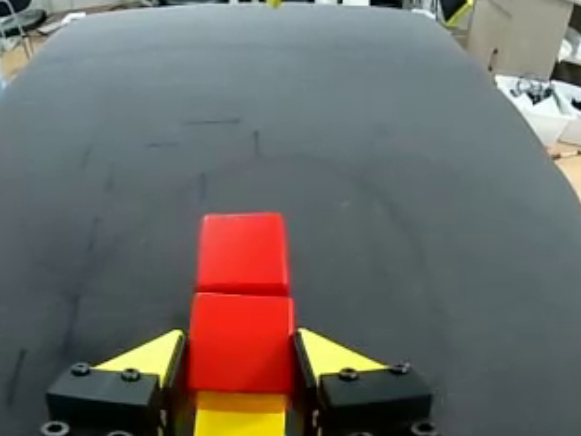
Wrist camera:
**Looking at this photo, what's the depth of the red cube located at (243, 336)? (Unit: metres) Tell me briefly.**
The red cube located at (243, 336) sits 0.10m from the camera.

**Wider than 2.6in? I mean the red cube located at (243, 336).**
no

